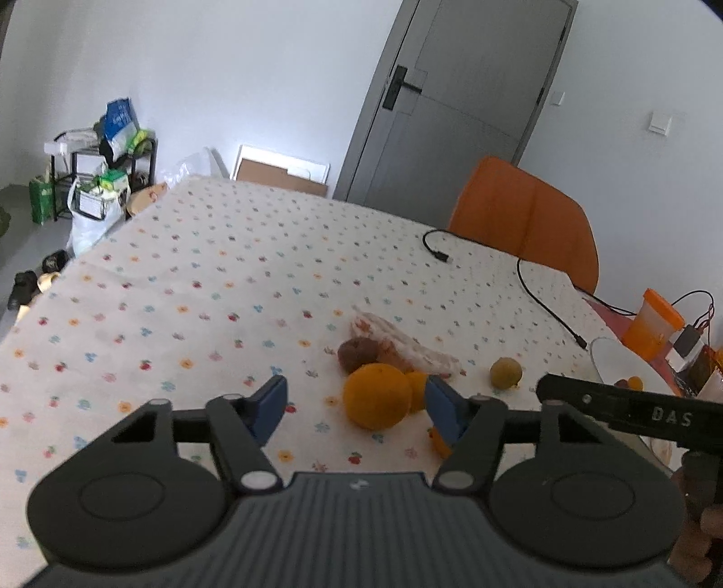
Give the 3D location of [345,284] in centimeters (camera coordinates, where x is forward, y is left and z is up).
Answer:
(30.5, 1.3, 1.6)

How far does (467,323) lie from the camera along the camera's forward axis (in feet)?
1.041

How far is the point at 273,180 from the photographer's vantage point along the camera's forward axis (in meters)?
1.518

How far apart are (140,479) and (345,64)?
1.686m

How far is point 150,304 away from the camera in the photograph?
0.665 feet

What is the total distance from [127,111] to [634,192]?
223.7 cm

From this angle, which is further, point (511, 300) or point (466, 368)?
point (511, 300)

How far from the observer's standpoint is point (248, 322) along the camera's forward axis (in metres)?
0.225

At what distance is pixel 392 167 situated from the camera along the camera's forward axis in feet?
5.211

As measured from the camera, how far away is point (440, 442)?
17.8 centimetres

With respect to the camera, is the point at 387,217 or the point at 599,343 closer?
the point at 599,343

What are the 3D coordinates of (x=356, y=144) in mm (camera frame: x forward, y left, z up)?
(1507, 15, 765)

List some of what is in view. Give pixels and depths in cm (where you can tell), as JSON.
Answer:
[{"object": "large orange", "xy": [376, 396], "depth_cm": 17.3}, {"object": "brown fruit", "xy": [358, 353], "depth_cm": 21.2}, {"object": "green-yellow fruit", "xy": [505, 372], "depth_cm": 24.5}, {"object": "orange chair", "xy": [524, 222], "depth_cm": 74.8}, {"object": "black cable", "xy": [536, 298]}, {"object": "orange-lidded jar", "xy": [651, 328]}]

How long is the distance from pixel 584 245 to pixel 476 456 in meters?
0.894

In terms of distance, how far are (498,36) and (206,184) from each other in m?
1.685

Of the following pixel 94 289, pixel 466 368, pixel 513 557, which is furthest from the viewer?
pixel 466 368

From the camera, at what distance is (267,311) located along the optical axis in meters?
0.240

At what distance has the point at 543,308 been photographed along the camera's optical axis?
41.3 centimetres
